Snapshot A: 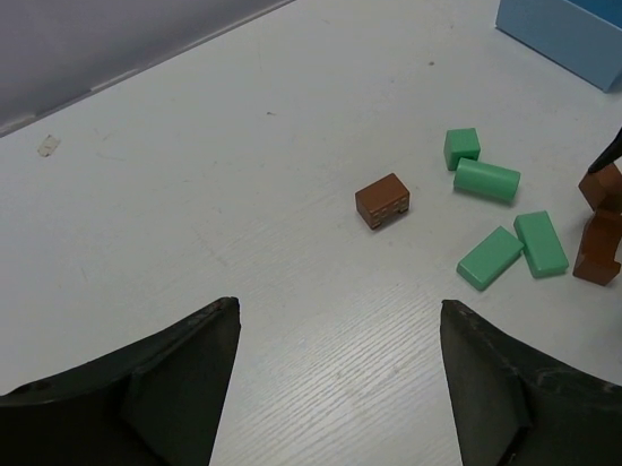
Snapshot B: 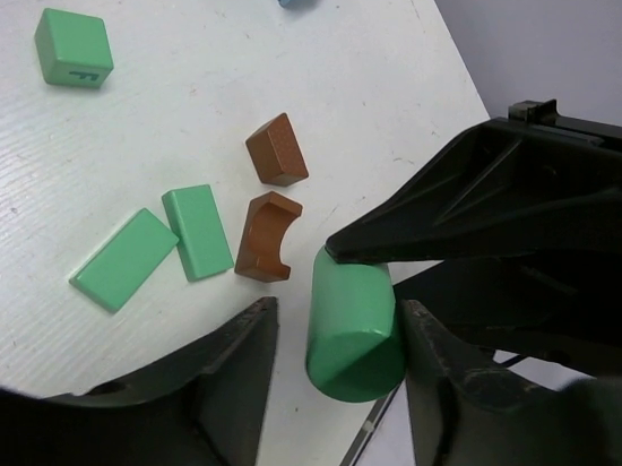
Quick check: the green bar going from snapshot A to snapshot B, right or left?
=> left
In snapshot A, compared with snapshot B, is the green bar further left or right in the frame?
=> right
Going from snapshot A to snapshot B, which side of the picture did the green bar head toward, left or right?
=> left
